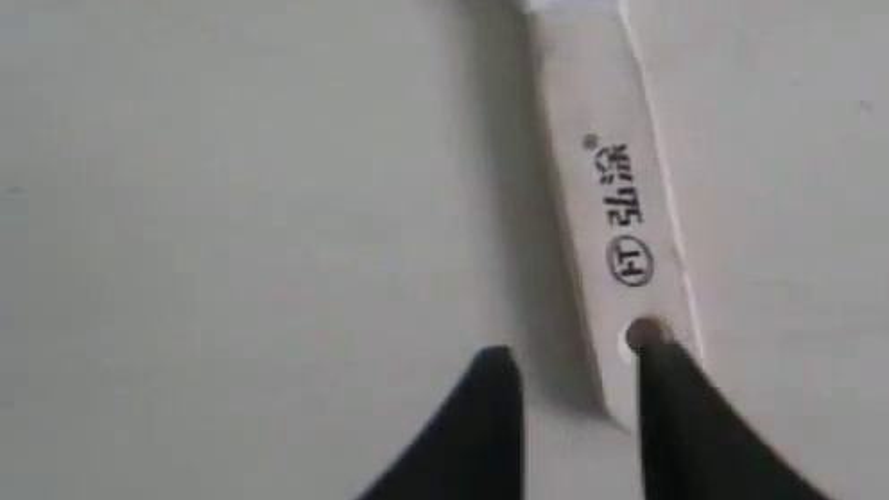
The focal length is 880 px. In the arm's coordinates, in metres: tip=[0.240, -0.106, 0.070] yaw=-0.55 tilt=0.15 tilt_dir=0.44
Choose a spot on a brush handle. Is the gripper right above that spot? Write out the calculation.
Brush handle: pixel (610, 181)
Spot straight below the gripper: (545, 226)
Offset right in the image ≈ 0.013 m
Offset up in the image ≈ 0.013 m
Image right, in the arm's axes = (cos(yaw), sin(yaw)) = (cos(-0.55), sin(-0.55)) = (0.853, -0.523)
Image up, in the arm's axes = (-sin(yaw), cos(yaw)) = (0.523, 0.853)
Move = offset right × image right + offset up × image up = 0.013 × (0.853, -0.523) + 0.013 × (0.523, 0.853) = (0.018, 0.004) m
New position = tip + move = (0.240, -0.106) + (0.018, 0.004) = (0.258, -0.102) m
Distance to move = √(0.018² + 0.004²) = 0.018 m
Lined up (within 0.02 m)? 0.018 < 0.02, so yes
